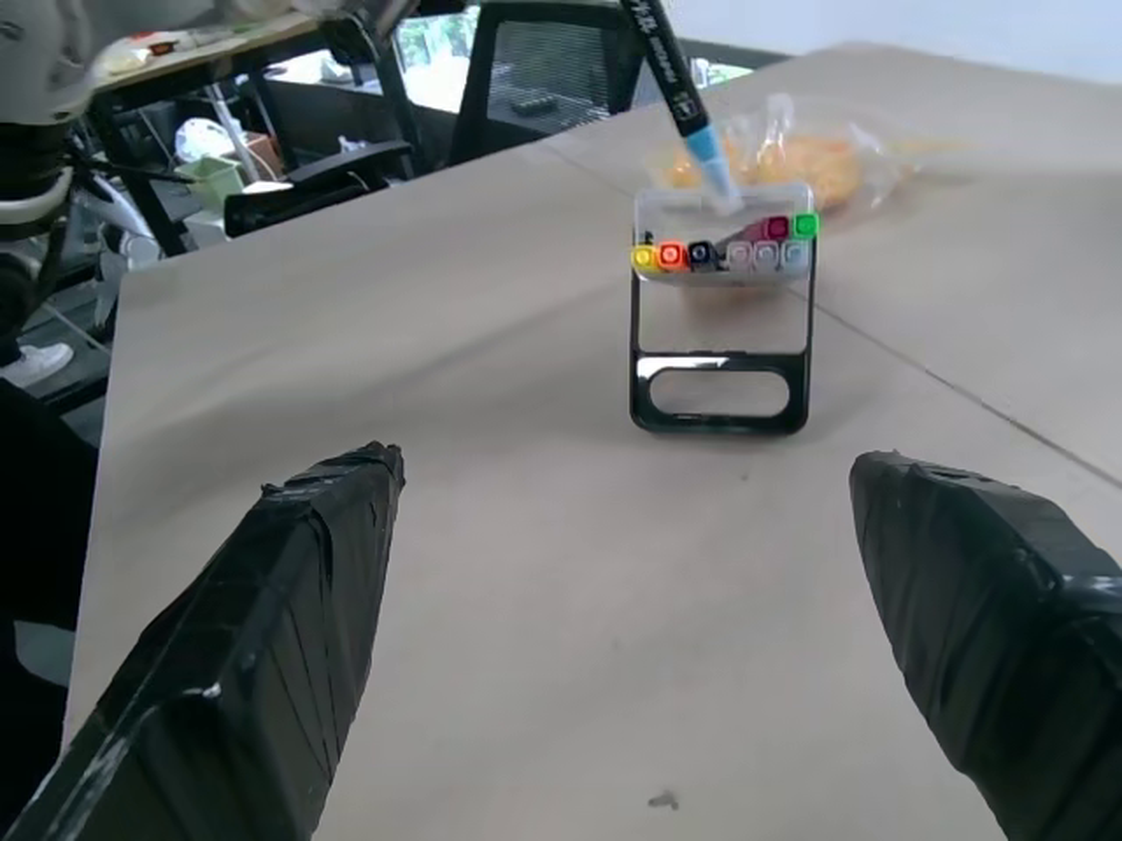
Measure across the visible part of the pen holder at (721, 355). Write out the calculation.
Physical span ≈ 9.1 cm
Edge pixels: (720, 431), (725, 216)
Span in pixels = √((725 - 720)² + (431 - 216)²) = 215 px
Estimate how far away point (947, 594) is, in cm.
7.5
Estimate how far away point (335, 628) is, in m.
0.074
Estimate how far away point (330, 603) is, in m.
0.072
